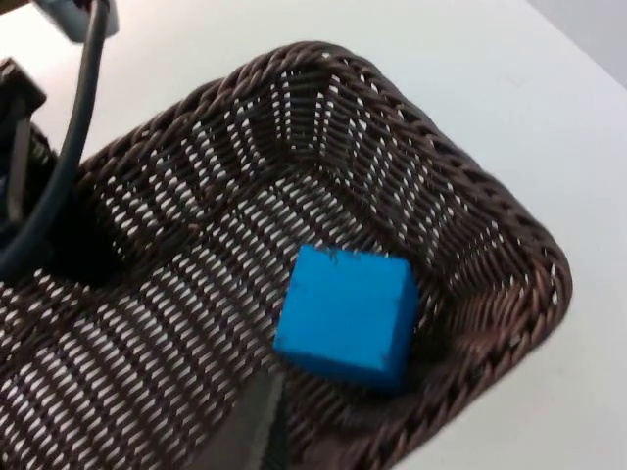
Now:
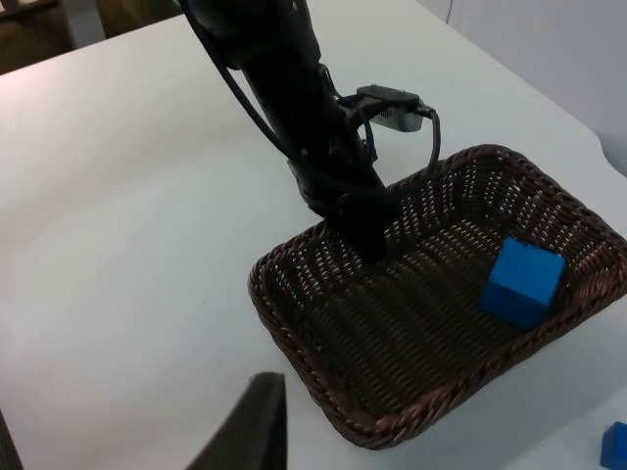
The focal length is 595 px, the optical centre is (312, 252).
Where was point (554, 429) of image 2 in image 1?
out of view
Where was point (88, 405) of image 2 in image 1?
out of view
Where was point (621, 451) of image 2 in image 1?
out of view
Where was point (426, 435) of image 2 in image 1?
out of view
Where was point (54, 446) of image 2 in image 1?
out of view
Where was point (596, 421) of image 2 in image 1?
out of view
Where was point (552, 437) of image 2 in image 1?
out of view
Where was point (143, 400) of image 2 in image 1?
out of view
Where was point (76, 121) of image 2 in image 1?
hidden
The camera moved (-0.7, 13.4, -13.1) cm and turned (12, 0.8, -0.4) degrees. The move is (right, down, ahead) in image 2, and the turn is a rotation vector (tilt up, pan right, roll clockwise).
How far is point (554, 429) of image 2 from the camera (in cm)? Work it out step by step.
Match in image 1: out of view, so can't triangulate
Depth ≈ 50.0 cm
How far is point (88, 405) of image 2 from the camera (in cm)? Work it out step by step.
Match in image 1: out of view, so can't triangulate
Depth ≈ 49.7 cm
